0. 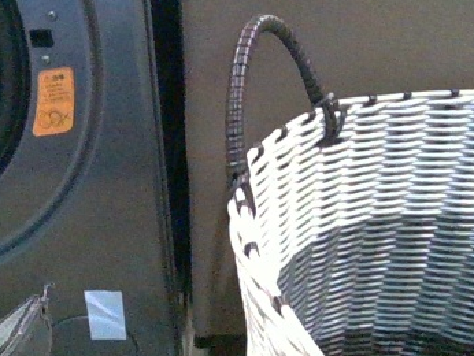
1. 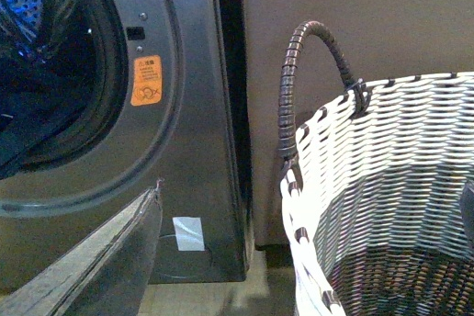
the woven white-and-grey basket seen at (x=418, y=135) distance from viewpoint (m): 0.41
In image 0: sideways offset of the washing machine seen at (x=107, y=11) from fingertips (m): left by 0.09
